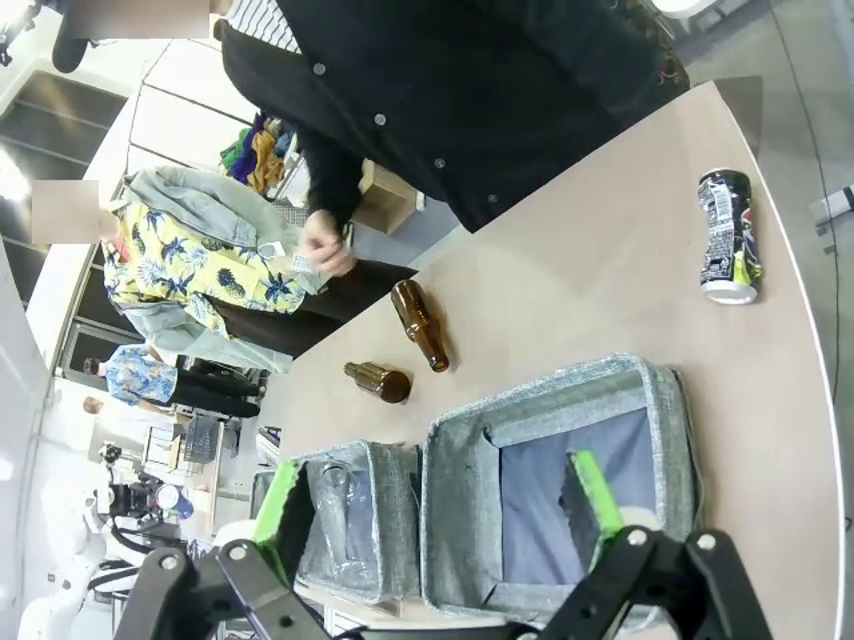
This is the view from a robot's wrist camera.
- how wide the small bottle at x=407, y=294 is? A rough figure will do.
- Close to 2 inches.
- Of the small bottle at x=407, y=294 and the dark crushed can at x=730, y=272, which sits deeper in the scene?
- Farther: the small bottle
